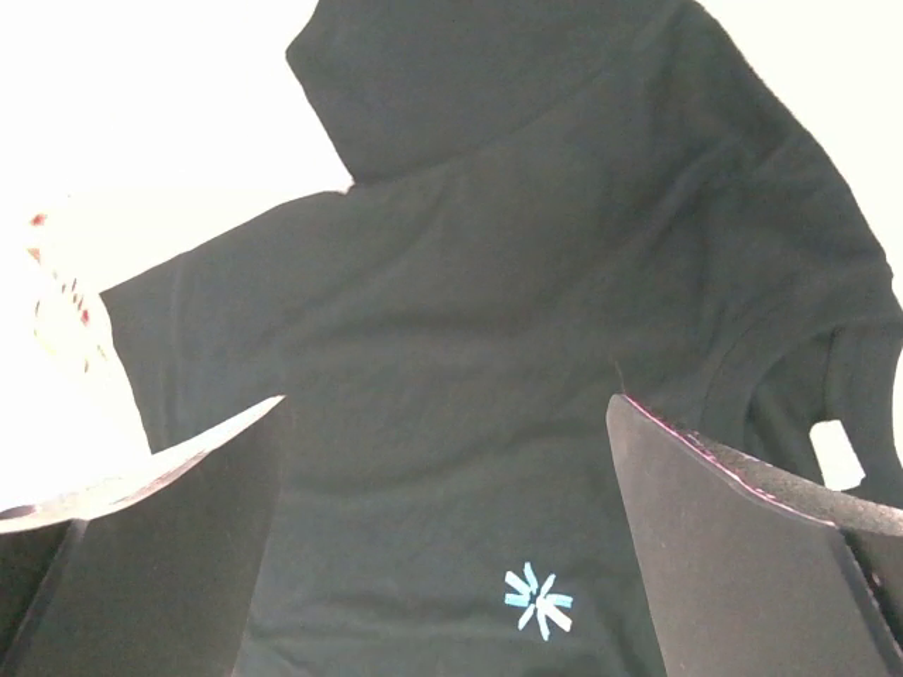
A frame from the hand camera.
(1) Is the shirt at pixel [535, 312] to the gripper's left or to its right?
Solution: right
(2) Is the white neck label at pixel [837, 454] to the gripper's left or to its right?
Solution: right
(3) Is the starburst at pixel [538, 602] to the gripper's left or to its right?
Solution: right
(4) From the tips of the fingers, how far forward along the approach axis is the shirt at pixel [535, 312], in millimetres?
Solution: 160
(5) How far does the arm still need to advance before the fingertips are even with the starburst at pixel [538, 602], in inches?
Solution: 1.0
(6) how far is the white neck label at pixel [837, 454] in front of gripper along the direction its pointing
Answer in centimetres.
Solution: 5.7
